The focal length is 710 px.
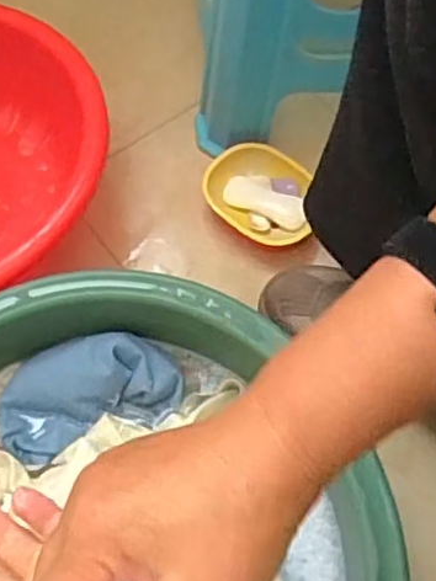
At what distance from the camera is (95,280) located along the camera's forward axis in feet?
1.791

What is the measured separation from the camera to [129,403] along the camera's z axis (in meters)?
0.571

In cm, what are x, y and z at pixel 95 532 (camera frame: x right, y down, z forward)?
(-4.3, 8.3, 26.4)

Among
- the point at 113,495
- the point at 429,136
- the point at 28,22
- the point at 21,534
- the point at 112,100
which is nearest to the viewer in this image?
the point at 113,495

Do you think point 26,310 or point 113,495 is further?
point 26,310

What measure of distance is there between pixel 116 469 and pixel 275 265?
44.4 centimetres

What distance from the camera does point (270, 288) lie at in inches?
26.77

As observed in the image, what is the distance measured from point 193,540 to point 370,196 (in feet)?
1.064

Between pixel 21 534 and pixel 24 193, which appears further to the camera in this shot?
pixel 24 193

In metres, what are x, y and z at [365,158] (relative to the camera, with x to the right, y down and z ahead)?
(0.104, -0.095, 0.505)

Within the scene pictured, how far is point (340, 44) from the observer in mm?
646

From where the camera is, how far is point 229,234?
0.724 m

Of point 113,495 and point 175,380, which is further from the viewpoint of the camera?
point 175,380

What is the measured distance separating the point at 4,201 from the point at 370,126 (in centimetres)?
42.0

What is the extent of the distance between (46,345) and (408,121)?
13.22 inches

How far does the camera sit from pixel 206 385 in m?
0.587

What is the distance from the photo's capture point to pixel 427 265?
0.278 m

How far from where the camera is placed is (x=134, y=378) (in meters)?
0.572

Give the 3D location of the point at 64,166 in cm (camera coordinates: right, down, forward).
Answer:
(-16.4, -13.2, 74.2)

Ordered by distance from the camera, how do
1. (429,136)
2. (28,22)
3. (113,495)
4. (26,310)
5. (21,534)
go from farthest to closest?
(28,22), (26,310), (429,136), (21,534), (113,495)

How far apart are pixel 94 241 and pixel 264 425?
19.18 inches

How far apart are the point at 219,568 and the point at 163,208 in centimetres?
51.7

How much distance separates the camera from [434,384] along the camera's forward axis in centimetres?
27.1
